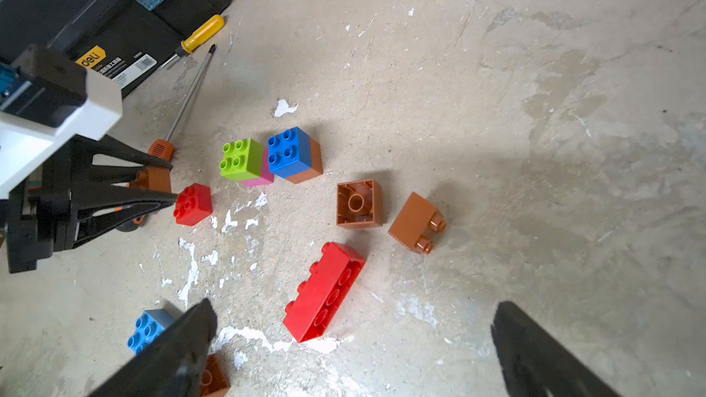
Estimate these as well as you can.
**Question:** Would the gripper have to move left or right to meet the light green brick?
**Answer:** Left.

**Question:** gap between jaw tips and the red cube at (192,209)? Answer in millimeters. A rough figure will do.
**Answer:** Around 262 mm.

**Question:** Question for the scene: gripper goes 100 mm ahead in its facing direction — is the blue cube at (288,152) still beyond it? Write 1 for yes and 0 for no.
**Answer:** 1

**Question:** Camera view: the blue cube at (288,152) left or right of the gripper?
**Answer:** Left.

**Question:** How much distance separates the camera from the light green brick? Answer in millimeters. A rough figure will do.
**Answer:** Around 261 mm.

